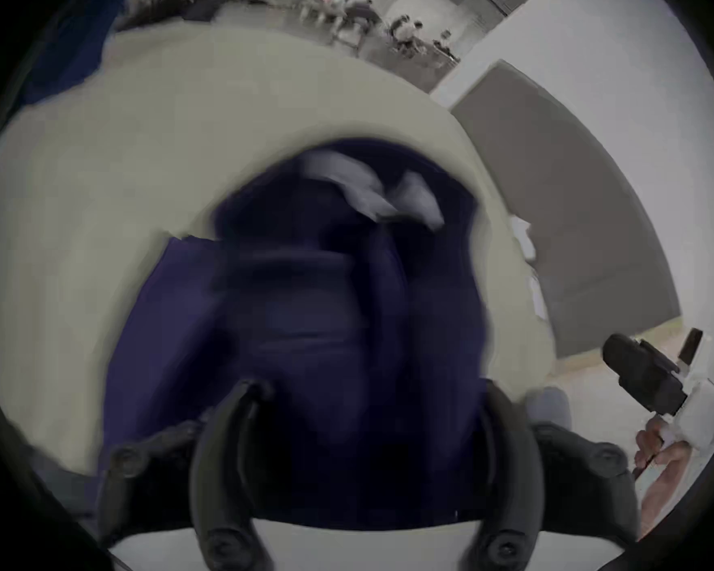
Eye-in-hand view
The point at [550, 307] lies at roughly 45.8 centimeters from the camera.
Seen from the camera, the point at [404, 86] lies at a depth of 64.7 centimeters.
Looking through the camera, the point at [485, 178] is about 58.6 centimeters away.
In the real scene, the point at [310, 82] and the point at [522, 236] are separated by 64.1 centimeters, point to point.
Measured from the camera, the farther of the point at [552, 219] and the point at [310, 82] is the point at [552, 219].
